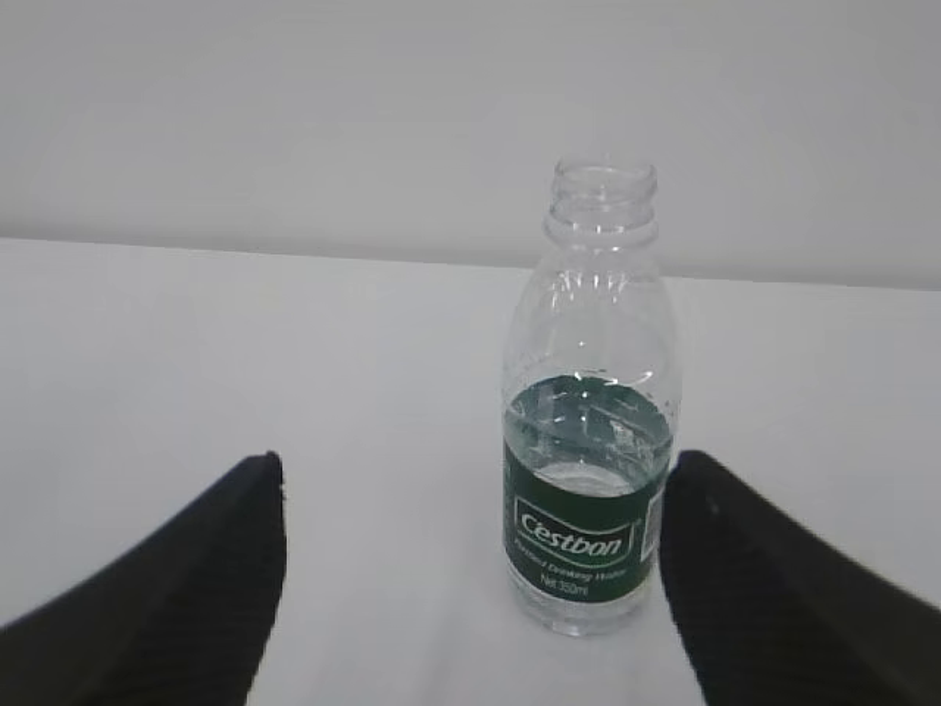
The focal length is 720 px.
Q1. Estimate how much forward motion is left before the fingertips draw even with the bottle. Give it in cm. Tell me briefly.
A1. 9.2 centimetres or so.

Q2. The gripper needs to line up with the green label; what side-to-side move does that take? Give it in cm. Tell me briefly.
A2. Looks like 4.0 centimetres right.

Q3. How far sideways must you move the gripper to be aligned with the bottle? Give it in cm. Tell me briefly.
A3. Probably 3.9 centimetres right.

Q4. Based on the hand-eye camera, up or down to aim at the green label? Tell me briefly.
A4. Down, toward the green label.

